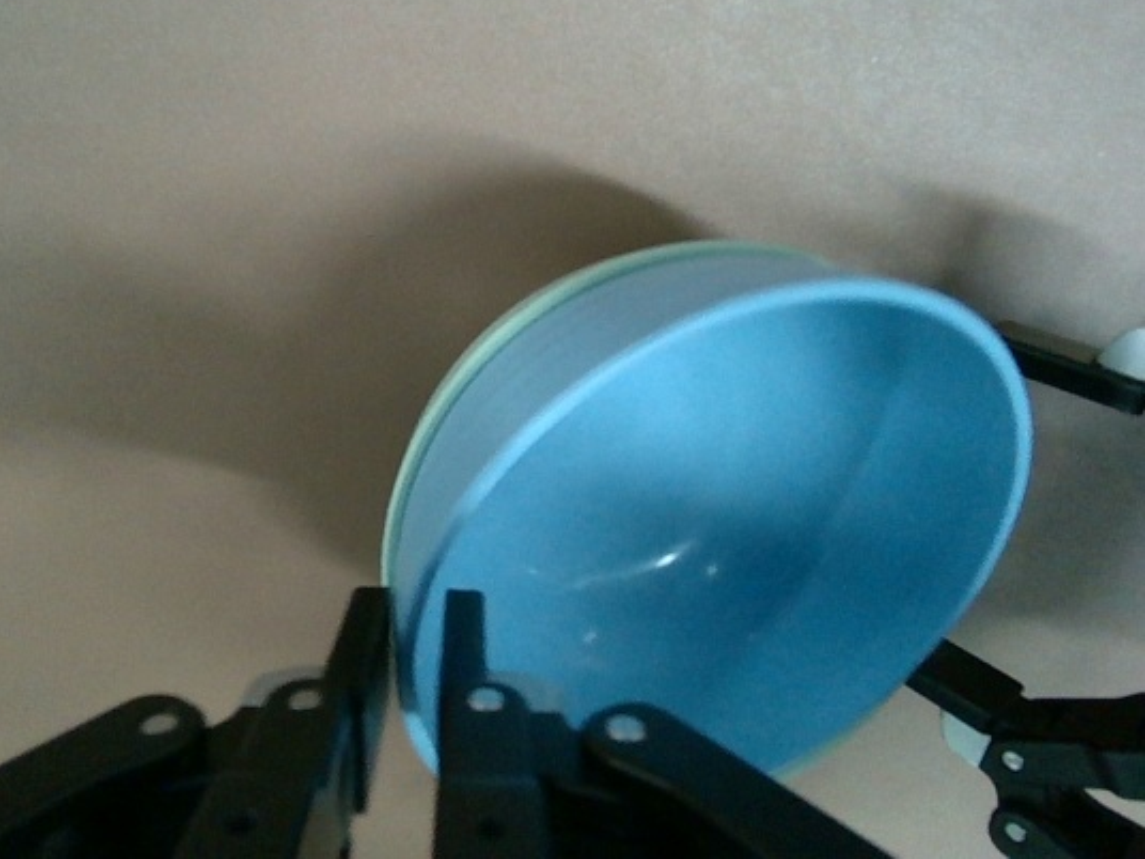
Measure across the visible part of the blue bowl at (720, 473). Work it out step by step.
Physical span ≈ 12.4 cm
Opposite edges: (392, 503), (1016, 511)
Span in the image = √((1016 − 392)² + (511 − 503)²) = 624 px
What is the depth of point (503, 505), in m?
0.19
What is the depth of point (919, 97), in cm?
19.4
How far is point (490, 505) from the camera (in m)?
0.19
